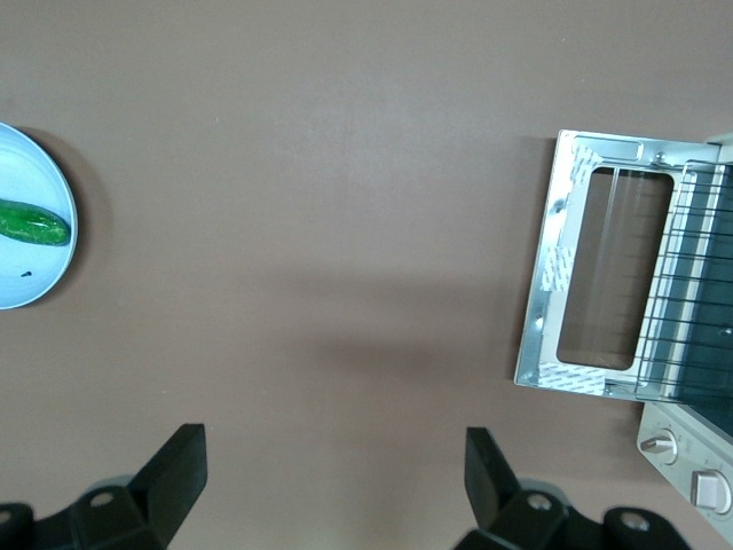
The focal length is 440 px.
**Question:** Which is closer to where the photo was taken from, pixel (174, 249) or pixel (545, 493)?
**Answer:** Pixel (545, 493)

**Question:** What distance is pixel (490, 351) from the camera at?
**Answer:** 54.7 cm

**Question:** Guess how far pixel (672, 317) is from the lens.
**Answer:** 48.8 cm

